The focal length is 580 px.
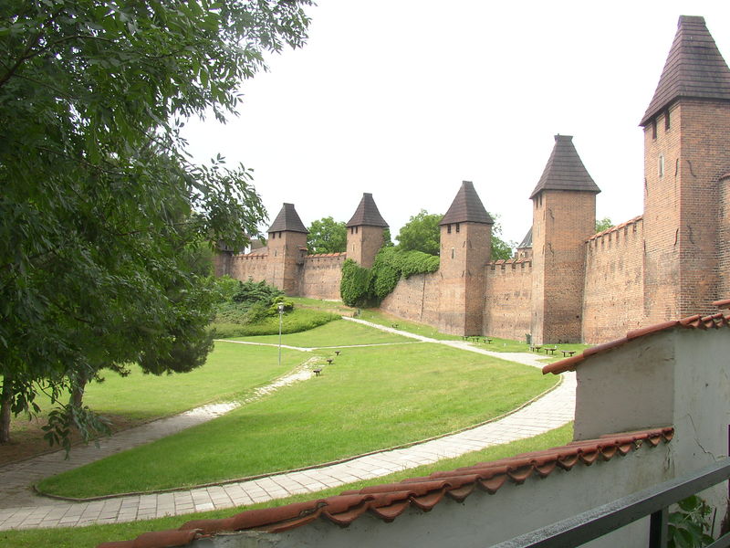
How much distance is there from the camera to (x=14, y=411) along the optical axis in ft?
15.5

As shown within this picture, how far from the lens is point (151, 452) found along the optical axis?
40.8 ft

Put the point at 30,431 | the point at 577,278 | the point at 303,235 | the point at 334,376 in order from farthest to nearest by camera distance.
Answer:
the point at 303,235 → the point at 577,278 → the point at 334,376 → the point at 30,431

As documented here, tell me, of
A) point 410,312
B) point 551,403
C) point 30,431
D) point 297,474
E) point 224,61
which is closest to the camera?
point 224,61

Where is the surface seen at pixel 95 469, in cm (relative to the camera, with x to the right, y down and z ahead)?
(-522, 379, 1116)

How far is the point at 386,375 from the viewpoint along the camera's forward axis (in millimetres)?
21172

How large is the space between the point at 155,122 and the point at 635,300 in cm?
2349

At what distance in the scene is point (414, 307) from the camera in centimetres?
4488

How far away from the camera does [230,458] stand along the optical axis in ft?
36.1

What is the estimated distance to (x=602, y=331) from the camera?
1038 inches

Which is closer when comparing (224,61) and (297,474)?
(224,61)

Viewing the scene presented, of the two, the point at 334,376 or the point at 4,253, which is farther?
the point at 334,376

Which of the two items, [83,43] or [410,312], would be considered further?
[410,312]

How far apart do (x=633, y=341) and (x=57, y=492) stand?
9462 mm

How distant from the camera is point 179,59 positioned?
4316 mm

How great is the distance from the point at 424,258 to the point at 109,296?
39555mm

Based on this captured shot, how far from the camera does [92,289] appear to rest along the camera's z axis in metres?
4.84

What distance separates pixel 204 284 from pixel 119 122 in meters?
6.28

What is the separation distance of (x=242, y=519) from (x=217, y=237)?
190 inches

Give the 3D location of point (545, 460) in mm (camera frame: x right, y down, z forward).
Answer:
(1028, 1065, 3287)

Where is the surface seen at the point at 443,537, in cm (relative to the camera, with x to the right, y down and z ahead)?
(37, 123, 270)

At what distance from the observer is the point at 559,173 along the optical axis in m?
29.5

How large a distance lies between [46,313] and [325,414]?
977cm
